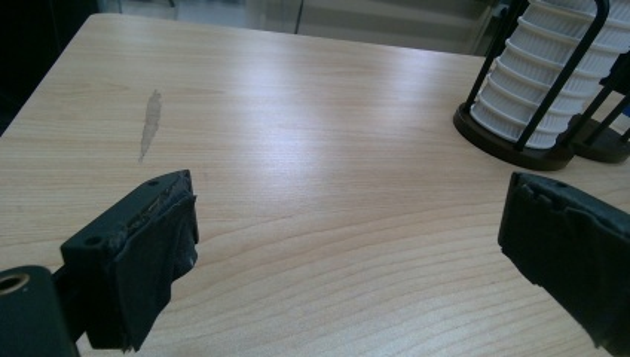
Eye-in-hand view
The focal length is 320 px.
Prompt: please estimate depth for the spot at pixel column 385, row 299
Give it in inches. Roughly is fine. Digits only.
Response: 6

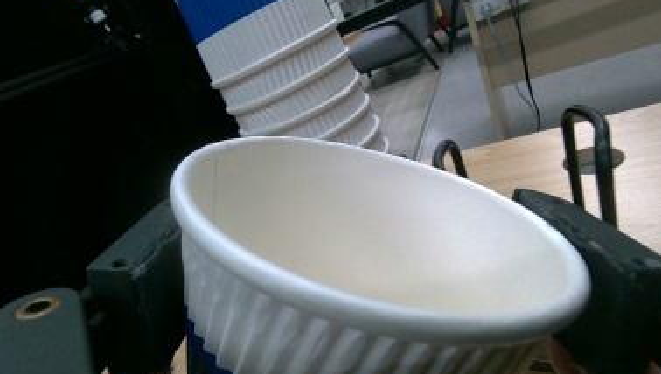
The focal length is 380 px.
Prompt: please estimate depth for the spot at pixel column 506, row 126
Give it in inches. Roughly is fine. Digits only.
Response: 64

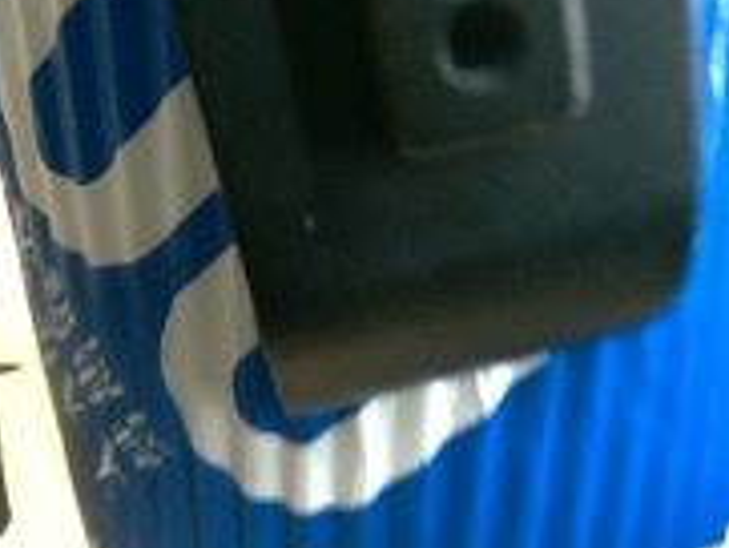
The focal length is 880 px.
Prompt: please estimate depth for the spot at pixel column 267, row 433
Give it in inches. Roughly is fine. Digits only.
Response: 2

